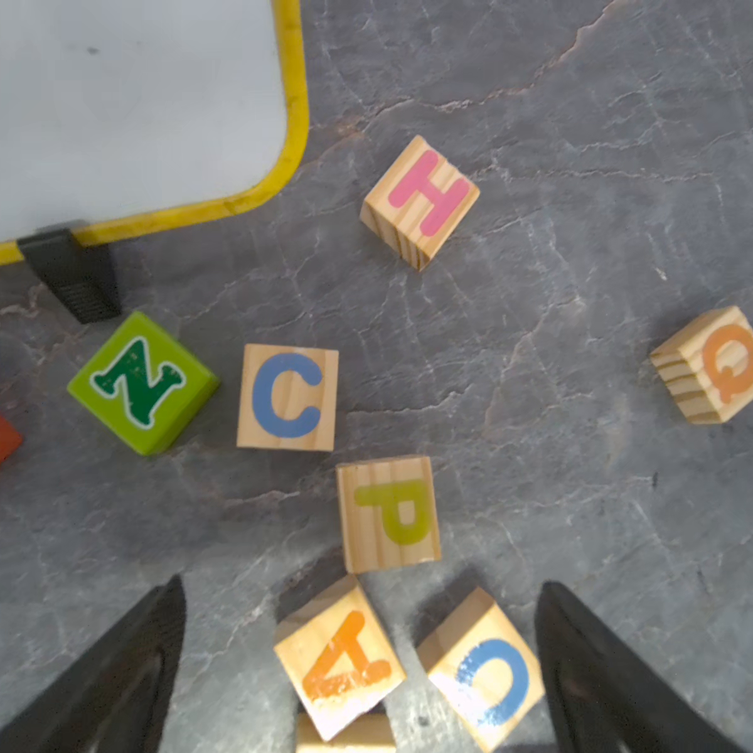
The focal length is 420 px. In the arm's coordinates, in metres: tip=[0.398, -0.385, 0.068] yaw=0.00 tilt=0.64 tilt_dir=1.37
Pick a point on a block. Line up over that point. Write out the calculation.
Block: pixel (343, 657)
Where the gripper would land: (325, 556)
Offset right in the picture ≈ 0.005 m
Offset up in the picture ≈ -0.024 m
Picture right, in the arm's axes = (cos(yaw), sin(yaw)) = (cos(0.00), sin(0.00)) = (1.000, 0.000)
Picture up, in the arm's axes = (-sin(yaw), cos(yaw)) = (0.000, 1.000)
Move = offset right * picture right + offset up * picture up = 0.005 * (1.000, 0.000) + (-0.024) * (0.000, 1.000) = (0.005, -0.024) m
New position = tip + move = (0.398, -0.385) + (0.005, -0.024) = (0.403, -0.409) m
Distance to move = sqrt(0.005^2 + (-0.024)^2) = 0.025 m
Lined up before moving (within 0.02 m)? 0.025 >= 0.02, so no
